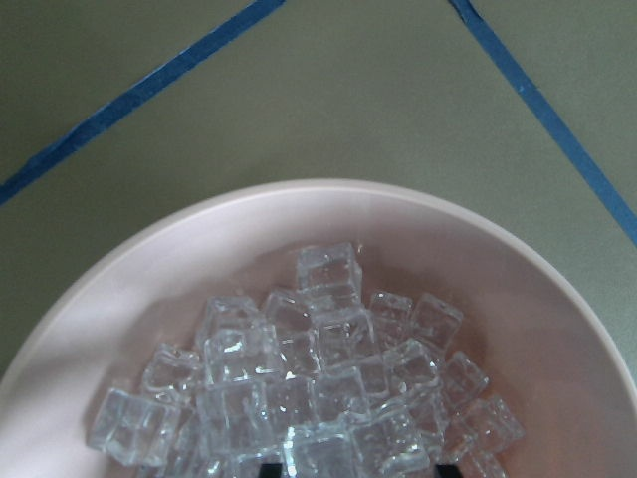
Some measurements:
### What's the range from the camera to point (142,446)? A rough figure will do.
7 inches.

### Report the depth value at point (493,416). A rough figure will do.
8 inches.

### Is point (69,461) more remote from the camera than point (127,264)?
Yep.

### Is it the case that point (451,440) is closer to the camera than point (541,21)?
Yep.

